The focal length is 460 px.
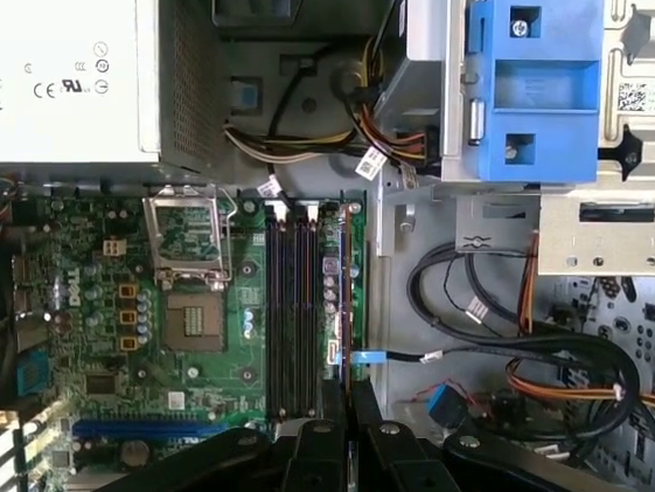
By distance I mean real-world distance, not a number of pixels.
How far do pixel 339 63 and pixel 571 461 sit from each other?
0.283m

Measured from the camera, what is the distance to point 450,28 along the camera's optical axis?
0.547 ft

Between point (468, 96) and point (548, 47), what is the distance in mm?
30

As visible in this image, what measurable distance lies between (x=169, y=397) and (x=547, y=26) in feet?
1.020

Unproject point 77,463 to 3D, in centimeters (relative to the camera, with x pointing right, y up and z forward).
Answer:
(-17.8, -15.5, 31.9)

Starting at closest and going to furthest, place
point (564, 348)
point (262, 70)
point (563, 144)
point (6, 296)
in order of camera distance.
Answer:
point (563, 144)
point (6, 296)
point (564, 348)
point (262, 70)

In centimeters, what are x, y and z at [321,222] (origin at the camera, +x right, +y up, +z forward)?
(-0.4, 1.6, 31.7)

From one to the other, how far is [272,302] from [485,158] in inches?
7.48

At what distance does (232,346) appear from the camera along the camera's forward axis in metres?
0.324

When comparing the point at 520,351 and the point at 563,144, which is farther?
the point at 520,351

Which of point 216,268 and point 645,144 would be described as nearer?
point 645,144

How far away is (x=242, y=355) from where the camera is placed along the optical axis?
0.324 m

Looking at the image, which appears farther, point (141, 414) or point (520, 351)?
point (141, 414)

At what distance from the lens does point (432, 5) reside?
16.8cm

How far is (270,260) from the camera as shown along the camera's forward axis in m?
0.315

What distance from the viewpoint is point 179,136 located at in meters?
0.198

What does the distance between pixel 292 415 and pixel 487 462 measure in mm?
245

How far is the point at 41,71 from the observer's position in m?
0.168

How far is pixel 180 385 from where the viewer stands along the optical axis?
0.325 m

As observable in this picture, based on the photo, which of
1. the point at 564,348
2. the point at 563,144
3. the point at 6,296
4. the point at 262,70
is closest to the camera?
the point at 563,144

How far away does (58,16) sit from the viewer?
167 millimetres

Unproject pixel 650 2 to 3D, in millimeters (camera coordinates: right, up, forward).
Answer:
(119, 89, 173)

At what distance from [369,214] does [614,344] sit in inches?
6.71
